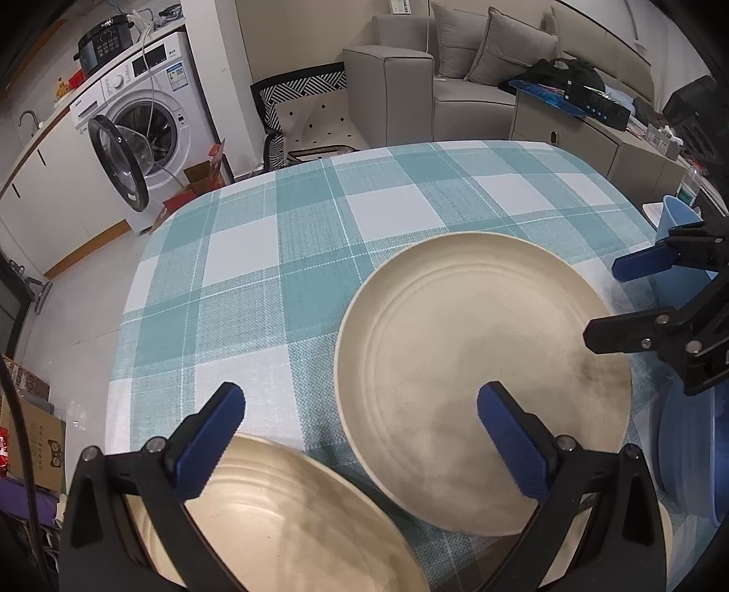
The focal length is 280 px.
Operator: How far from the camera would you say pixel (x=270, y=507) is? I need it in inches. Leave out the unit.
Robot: 4.6
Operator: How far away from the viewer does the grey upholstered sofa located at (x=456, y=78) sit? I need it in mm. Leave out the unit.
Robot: 1023
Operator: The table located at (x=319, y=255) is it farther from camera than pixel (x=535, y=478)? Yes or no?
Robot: yes
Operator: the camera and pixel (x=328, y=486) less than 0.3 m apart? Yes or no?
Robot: yes
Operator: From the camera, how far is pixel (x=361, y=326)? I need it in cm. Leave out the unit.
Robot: 16.8
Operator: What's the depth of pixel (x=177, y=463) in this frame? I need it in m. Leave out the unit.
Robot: 0.055
